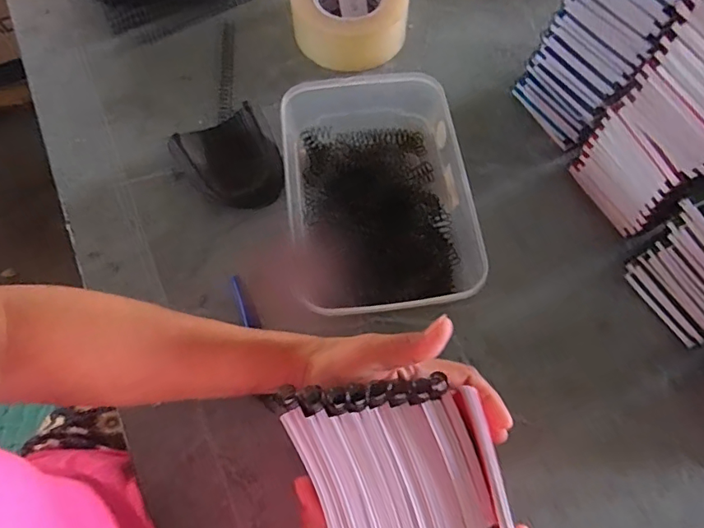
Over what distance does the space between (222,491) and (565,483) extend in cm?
27.7

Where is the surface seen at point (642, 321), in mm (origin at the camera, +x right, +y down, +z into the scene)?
(271, 54, 452)

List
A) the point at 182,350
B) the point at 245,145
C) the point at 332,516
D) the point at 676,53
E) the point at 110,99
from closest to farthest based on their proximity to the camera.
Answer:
the point at 332,516 < the point at 182,350 < the point at 676,53 < the point at 245,145 < the point at 110,99

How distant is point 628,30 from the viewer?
1.314ft

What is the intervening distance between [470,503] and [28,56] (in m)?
0.656

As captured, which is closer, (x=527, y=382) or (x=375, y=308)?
(x=375, y=308)

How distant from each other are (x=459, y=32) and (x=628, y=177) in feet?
0.945

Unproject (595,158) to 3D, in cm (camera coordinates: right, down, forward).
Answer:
(23.5, -10.2, 46.6)

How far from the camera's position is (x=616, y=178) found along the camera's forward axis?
451 millimetres

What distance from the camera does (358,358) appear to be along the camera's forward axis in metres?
0.299

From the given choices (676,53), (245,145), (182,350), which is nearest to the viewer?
(182,350)

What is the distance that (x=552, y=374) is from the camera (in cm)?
43.2

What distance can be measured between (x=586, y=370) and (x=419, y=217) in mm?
204

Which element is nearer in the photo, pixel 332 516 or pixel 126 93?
pixel 332 516

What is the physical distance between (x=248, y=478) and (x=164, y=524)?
0.073 m

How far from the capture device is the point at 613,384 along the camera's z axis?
428 mm

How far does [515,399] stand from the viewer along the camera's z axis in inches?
16.63

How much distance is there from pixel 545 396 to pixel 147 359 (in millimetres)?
322

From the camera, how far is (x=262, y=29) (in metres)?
0.581

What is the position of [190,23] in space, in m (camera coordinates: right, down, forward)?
(-0.197, -0.294, 0.599)

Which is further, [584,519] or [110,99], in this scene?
[110,99]

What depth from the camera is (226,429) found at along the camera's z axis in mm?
415

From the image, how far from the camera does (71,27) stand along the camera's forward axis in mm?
601
